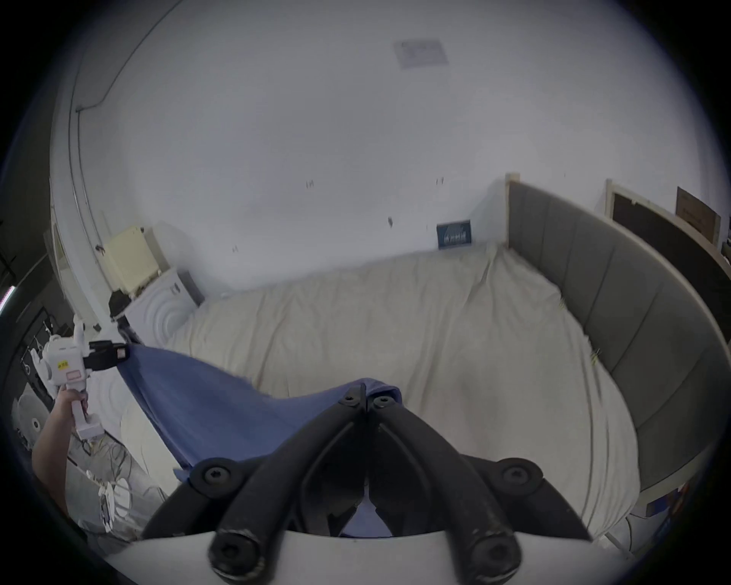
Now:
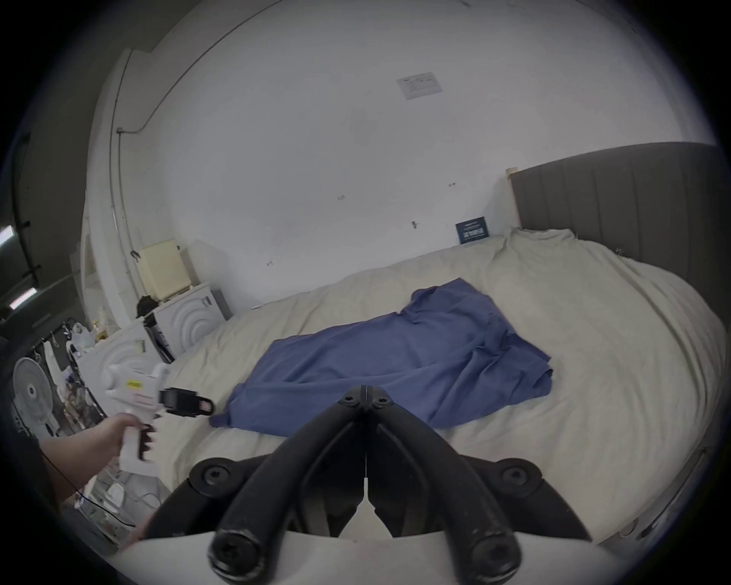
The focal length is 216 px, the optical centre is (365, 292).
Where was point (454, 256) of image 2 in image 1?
[428, 274]
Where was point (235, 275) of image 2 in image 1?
[202, 259]
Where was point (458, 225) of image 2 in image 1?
[439, 227]
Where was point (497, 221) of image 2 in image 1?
[484, 228]
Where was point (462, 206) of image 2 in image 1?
[448, 206]
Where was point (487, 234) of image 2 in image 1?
[469, 241]
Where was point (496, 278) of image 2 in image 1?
[461, 343]
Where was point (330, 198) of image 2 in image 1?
[298, 184]
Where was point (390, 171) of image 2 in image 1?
[369, 159]
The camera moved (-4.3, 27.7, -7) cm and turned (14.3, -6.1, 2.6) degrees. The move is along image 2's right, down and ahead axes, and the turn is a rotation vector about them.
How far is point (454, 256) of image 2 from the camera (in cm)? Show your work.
In image 1: (428, 274)
Lens distortion: small
Without the rotation = (428, 274) rotated by (-14.3, 6.1, -2.6) degrees = (455, 325)
Parallax in y = 325 - 256 = 69 px
Pixels from centre = 325 - 292 = 33 px
Depth = (focal length * move down - pixels from centre * move ahead) / parallax = (216 * 27.7 - 33 * (-7)) / 69 = (5983.2 - (-231)) / 69 = 6214.2 / 69 = 90.1 cm
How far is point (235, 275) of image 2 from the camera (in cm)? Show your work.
In image 1: (202, 259)
Lens distortion: too large to triangulate
Depth: about 148.7 cm
